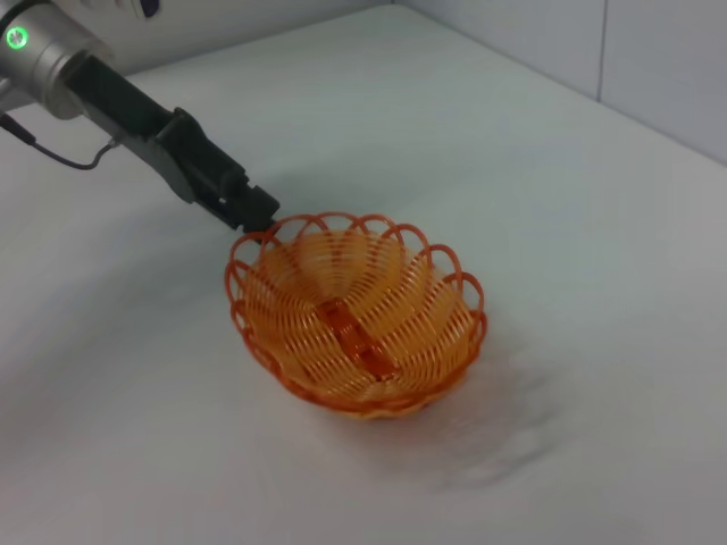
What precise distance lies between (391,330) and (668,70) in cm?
31.1

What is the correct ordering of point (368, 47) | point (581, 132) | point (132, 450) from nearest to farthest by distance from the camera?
point (132, 450) → point (581, 132) → point (368, 47)

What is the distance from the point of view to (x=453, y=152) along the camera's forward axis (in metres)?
0.569

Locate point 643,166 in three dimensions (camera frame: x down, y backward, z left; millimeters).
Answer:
(-80, -514, -202)

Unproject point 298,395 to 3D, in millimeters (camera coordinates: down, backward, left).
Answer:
(59, -333, 35)

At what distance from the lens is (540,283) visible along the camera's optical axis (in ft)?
1.397

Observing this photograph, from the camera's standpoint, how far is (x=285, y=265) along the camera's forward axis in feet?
1.363

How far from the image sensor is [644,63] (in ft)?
1.777

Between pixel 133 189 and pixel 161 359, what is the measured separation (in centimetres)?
23.1

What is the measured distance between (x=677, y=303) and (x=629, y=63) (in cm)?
24.8

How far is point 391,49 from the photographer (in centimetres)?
77.2

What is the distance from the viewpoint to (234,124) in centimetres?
67.3

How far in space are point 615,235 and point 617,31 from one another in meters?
0.200

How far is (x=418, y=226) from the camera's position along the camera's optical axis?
1.612ft

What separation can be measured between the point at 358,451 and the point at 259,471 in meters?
0.050

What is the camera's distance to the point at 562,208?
486 mm

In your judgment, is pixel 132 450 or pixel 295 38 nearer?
pixel 132 450

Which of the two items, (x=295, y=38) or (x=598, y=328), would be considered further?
(x=295, y=38)

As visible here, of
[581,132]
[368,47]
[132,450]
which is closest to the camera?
[132,450]

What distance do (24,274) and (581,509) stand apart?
417mm

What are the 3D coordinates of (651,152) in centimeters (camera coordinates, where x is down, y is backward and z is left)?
(-9.2, -52.7, -21.3)

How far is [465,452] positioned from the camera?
335 mm

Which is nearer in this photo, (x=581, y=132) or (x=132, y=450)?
(x=132, y=450)
